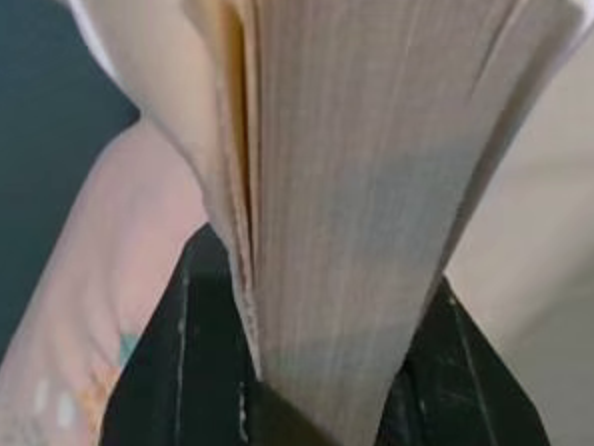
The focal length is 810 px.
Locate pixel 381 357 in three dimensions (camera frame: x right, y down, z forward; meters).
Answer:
(0.007, 0.011, 0.071)

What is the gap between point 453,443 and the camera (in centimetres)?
7.0

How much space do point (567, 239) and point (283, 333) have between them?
0.405 m

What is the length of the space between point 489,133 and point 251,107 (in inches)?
0.71

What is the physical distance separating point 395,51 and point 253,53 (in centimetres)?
1.0

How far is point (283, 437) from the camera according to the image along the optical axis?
0.076 m

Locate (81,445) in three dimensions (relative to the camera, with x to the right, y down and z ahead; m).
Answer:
(-0.141, 0.142, 0.530)

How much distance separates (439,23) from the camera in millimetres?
59

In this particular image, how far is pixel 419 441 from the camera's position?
0.230 feet

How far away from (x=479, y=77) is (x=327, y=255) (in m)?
0.018

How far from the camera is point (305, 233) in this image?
0.209 ft

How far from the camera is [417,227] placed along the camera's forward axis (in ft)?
0.212

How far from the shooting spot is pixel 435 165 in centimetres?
6.3

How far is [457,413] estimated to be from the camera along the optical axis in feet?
0.235

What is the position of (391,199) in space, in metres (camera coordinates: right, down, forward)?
(0.007, -0.002, 0.063)

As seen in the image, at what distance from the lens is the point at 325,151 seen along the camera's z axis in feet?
0.201
